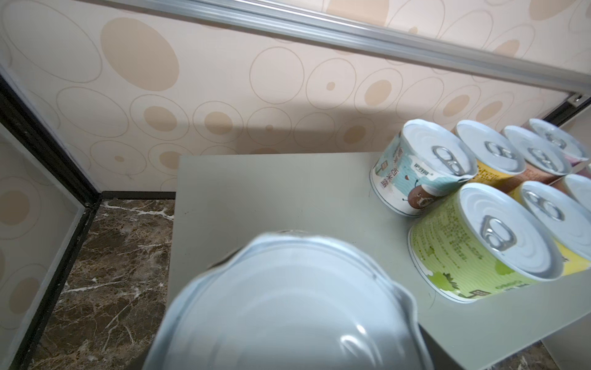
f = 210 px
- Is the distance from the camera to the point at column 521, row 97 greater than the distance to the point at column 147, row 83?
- Yes.
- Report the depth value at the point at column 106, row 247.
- About 45.3 centimetres.
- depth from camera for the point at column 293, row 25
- About 30.9 centimetres.
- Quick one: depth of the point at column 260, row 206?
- About 18.7 centimetres.
